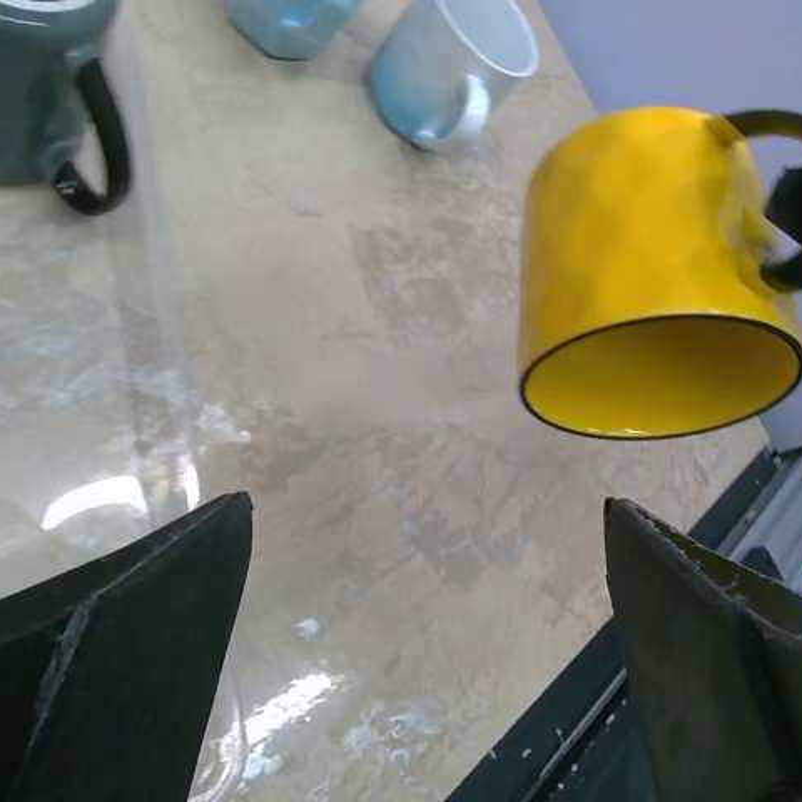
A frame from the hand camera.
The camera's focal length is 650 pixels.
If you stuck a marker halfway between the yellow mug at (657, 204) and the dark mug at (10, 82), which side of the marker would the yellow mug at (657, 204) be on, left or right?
right

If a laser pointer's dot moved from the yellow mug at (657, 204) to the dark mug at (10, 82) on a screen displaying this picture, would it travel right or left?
left

